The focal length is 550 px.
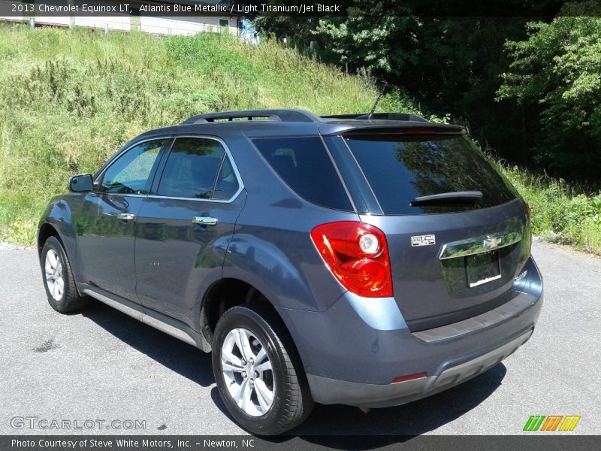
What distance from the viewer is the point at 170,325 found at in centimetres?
378

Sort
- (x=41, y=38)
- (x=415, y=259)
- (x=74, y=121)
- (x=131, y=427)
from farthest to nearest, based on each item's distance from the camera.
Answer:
(x=41, y=38) > (x=74, y=121) > (x=131, y=427) > (x=415, y=259)

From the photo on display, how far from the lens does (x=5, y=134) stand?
36.6 ft

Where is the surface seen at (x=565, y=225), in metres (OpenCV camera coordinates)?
(3.93, 0.01, 8.13)

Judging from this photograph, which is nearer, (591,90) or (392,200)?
(392,200)

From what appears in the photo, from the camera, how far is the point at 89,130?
11484mm

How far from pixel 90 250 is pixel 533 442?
357 centimetres

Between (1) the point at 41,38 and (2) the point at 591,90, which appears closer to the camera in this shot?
(2) the point at 591,90

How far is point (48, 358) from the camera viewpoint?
4230 millimetres

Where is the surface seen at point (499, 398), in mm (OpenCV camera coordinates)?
(1313, 1135, 3611)

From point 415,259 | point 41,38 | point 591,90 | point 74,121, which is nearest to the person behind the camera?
point 415,259

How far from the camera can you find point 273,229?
2979 mm

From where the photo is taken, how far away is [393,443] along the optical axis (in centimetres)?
311

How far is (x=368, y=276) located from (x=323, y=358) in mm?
473

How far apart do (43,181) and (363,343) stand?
9552 millimetres

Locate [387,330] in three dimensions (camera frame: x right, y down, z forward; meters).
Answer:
(0.42, 0.51, 2.65)

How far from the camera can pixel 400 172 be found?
3006 mm

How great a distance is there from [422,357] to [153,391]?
76.9 inches

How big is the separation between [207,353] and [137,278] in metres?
0.88

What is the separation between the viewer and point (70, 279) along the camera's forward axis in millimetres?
5016

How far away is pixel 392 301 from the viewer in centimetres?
271

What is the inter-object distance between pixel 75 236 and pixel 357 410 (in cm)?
290

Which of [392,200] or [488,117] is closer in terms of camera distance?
[392,200]
